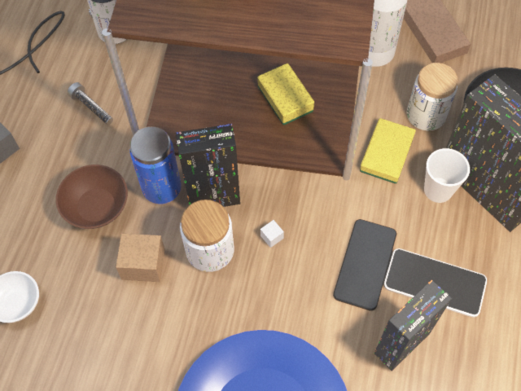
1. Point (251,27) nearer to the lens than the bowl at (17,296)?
Yes
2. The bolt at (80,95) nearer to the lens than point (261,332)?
No
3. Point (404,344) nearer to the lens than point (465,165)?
Yes
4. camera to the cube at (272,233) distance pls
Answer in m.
1.23 meters
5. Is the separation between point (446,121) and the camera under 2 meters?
Yes
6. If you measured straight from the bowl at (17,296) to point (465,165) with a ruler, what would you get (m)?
0.74 meters
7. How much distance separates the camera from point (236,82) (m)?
1.38 meters
